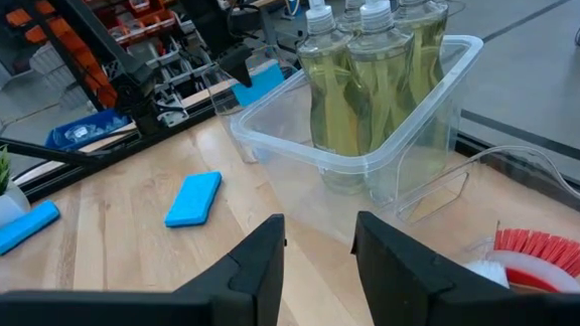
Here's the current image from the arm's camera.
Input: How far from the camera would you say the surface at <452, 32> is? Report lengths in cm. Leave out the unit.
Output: 298.2
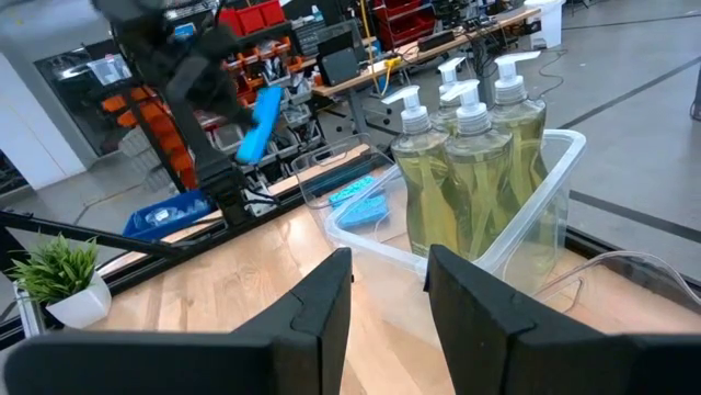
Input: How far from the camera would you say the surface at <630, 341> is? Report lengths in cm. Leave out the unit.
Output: 3.6
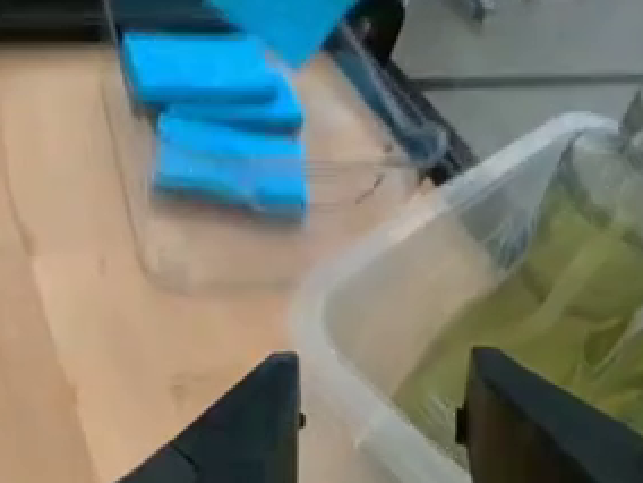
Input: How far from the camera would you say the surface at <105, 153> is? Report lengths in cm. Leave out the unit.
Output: 48.8
